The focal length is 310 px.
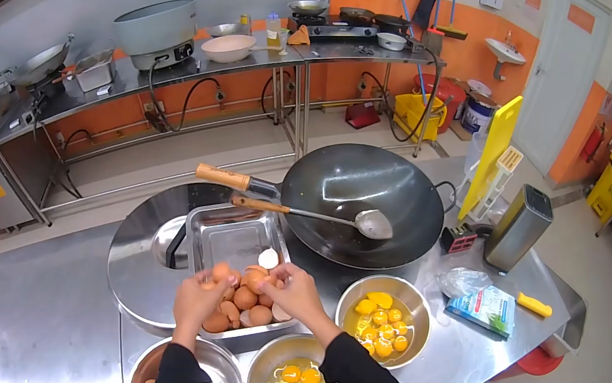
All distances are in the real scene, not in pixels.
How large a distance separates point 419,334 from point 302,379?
9.94 inches

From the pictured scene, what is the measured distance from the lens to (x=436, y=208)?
696 millimetres

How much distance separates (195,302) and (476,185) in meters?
0.749

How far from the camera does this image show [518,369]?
0.813 m

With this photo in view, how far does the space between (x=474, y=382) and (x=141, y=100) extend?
2.653 meters

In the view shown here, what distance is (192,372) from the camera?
36.5cm

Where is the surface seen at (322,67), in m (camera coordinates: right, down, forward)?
(0.166, -1.081, 2.539)

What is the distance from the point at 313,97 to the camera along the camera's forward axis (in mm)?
2813

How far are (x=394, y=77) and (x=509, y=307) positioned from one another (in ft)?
8.650

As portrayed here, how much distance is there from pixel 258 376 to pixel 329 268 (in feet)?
0.977

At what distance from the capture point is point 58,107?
1510 mm

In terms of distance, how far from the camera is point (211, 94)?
2.274m

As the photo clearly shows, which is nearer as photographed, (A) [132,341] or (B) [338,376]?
(B) [338,376]

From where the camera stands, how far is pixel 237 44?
1.580 m

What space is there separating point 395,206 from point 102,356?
32.01 inches

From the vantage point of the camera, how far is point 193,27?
147.2 cm

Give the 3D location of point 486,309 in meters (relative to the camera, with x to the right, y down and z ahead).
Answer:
(0.449, 0.265, 0.621)

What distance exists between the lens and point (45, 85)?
1.359 m

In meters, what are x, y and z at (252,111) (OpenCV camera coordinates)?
(-0.440, -0.694, 2.567)
